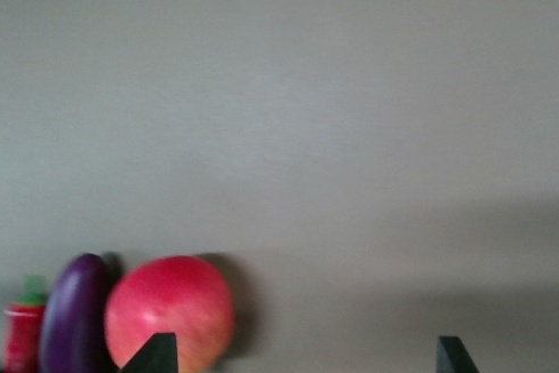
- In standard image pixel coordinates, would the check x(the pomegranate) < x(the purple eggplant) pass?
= no
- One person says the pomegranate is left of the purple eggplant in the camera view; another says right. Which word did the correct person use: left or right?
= right
